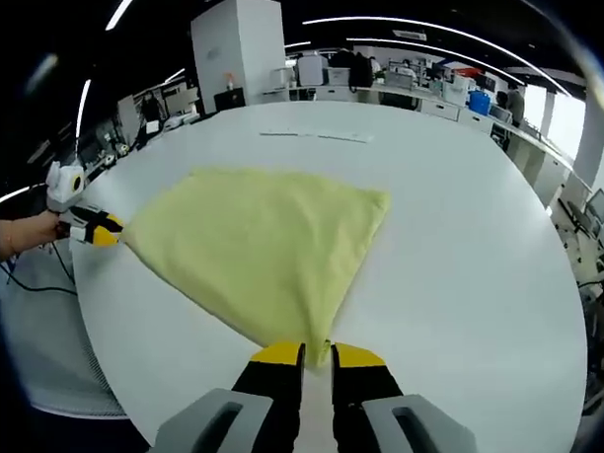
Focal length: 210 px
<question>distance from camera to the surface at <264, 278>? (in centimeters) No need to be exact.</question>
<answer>18</answer>
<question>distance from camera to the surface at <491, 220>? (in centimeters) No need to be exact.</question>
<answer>20</answer>
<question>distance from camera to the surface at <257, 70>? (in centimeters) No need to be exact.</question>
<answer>222</answer>
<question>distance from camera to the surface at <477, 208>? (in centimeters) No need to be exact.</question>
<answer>22</answer>
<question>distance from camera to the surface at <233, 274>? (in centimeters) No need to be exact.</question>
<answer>19</answer>
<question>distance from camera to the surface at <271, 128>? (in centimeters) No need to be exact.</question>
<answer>57</answer>
